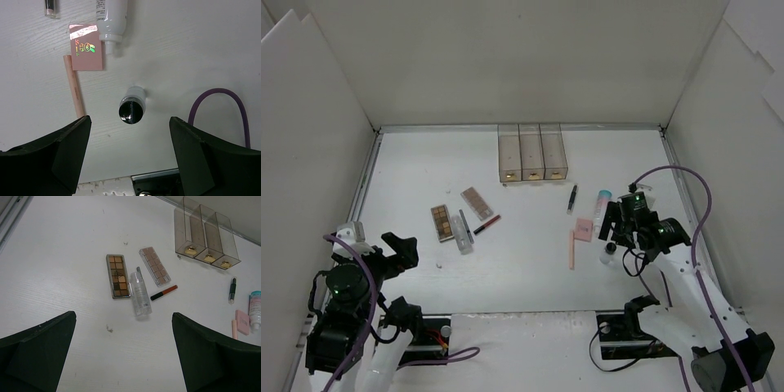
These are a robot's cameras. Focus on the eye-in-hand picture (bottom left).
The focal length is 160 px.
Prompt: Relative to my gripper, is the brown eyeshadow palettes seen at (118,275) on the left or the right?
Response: left

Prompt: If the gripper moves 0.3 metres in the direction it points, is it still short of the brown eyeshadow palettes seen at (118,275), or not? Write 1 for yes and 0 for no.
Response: 0

